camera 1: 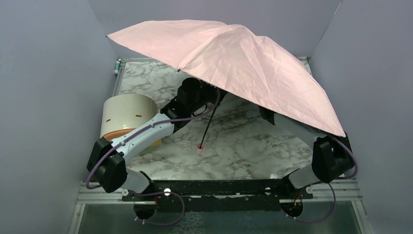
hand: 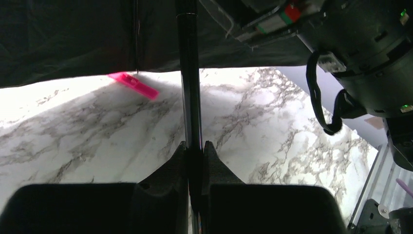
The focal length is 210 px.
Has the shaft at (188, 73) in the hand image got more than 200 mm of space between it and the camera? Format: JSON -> {"result": false}
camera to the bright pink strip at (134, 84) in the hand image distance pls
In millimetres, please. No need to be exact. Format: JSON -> {"result_mm": 501}
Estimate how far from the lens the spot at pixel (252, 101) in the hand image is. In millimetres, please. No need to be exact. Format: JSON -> {"result_mm": 576}
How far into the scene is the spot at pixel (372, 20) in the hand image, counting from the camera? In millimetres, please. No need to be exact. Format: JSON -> {"result_mm": 112}
